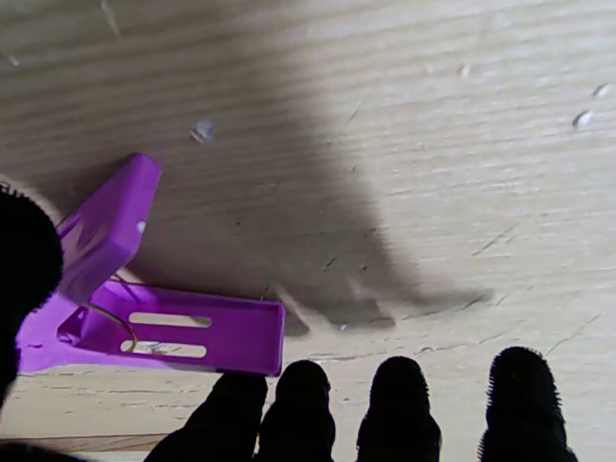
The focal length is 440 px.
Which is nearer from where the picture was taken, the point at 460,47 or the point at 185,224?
the point at 460,47

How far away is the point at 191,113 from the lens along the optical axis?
0.09 meters

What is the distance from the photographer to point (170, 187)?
11.2 cm

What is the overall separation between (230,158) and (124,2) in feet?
0.14

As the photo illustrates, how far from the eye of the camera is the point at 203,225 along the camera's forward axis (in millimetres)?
126

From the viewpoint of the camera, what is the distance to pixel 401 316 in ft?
0.58

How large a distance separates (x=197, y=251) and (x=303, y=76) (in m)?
0.07

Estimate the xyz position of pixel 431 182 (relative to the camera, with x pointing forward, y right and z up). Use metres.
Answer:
(0.113, 0.030, 0.012)

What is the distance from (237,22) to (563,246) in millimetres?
114

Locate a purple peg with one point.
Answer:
[152, 326]

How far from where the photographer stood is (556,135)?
3.99 inches

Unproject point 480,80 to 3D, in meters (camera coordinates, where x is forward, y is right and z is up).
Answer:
(0.089, 0.033, 0.029)

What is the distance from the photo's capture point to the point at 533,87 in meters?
0.09

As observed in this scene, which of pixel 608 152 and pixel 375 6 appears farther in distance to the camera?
pixel 608 152

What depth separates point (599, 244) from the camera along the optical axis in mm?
137

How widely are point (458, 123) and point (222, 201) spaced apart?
60mm

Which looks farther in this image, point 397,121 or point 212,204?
point 212,204

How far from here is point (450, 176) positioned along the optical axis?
0.365ft
